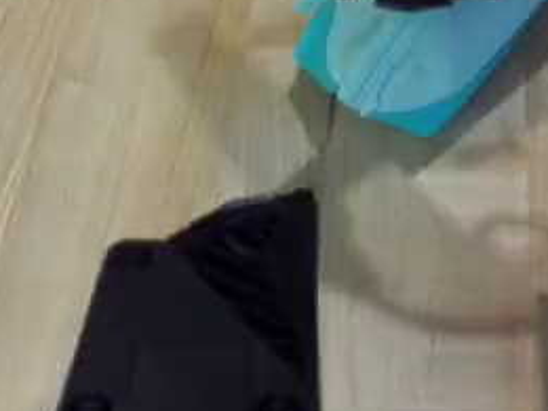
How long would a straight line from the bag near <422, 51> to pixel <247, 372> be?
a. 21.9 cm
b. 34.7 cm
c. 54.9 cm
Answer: a
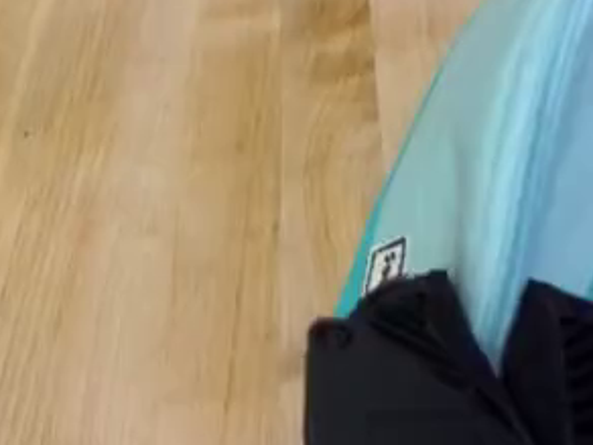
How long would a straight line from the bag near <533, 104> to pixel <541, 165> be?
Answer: 1.6 cm.
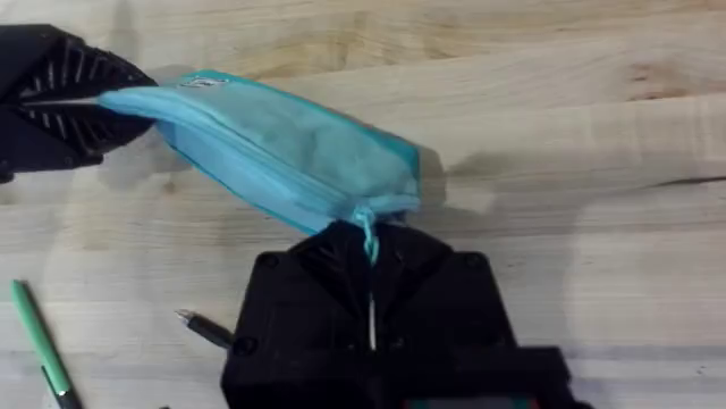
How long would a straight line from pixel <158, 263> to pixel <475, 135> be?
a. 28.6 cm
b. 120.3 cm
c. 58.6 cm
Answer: a
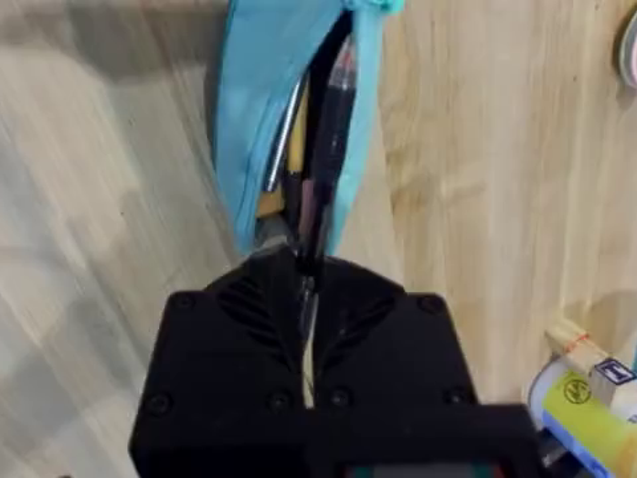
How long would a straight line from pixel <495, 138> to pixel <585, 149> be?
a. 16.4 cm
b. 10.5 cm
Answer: b
